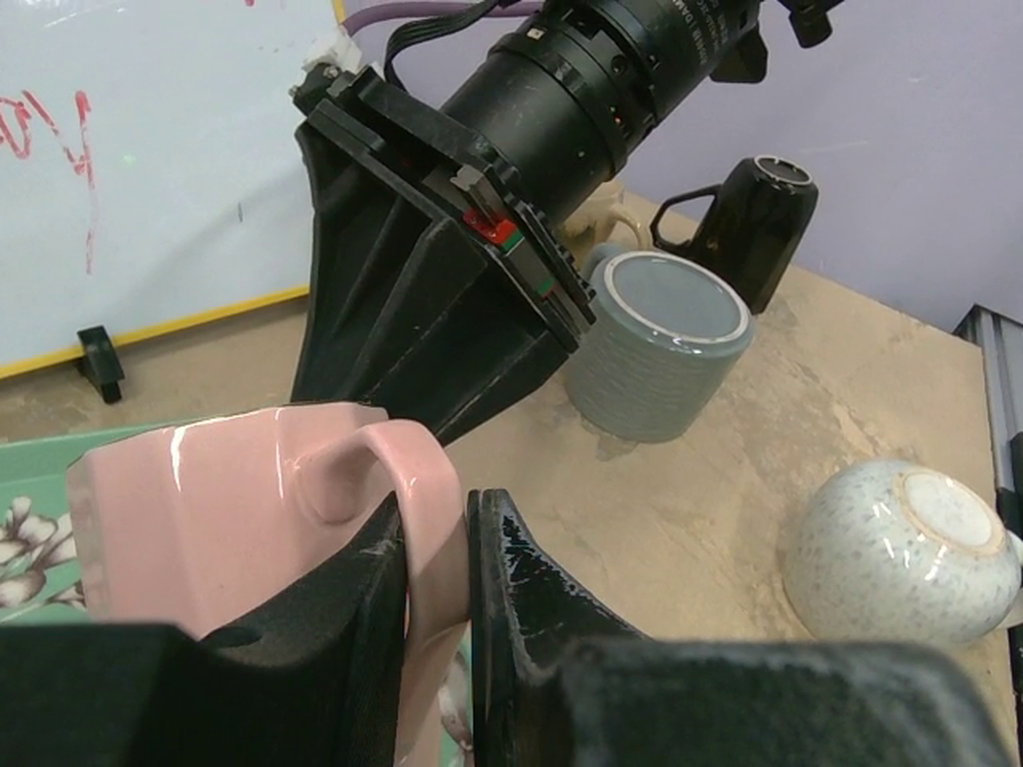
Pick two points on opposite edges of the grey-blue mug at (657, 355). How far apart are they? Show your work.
Actual size ≈ 12.0 cm
Endpoints: (642, 441), (676, 257)
Size in pixels = √((676 − 642)² + (441 − 257)²) = 187 px
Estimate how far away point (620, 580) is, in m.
0.359
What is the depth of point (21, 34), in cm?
33.7
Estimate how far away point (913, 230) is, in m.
0.647
